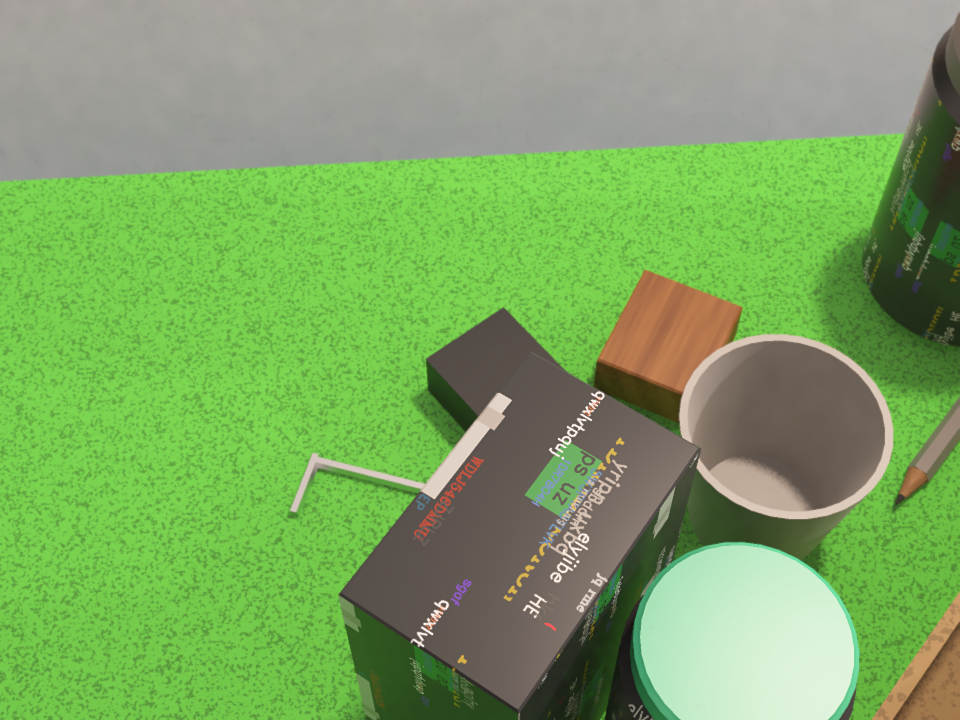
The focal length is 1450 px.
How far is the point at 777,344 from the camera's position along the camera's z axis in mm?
571

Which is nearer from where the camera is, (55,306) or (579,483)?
(579,483)

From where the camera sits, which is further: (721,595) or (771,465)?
(771,465)

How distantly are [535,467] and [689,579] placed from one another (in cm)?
5.9

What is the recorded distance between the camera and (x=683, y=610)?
442 millimetres

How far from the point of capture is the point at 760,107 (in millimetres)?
1072

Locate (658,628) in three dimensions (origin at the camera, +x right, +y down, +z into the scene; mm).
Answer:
(54, 81, 439)

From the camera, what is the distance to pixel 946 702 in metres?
0.566

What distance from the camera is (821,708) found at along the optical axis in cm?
42.6

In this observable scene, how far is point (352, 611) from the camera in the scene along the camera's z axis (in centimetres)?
42.7

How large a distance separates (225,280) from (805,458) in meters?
0.276

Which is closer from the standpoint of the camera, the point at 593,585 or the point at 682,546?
the point at 593,585

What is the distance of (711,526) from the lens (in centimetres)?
57.4

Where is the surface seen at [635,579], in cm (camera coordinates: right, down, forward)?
(5.0, 7.0, 46.5)

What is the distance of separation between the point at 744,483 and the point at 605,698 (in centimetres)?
12.0

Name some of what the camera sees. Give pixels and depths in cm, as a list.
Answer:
- cup [781,442]: 61.3 cm
- hex key [345,470]: 62.0 cm

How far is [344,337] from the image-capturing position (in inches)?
26.04
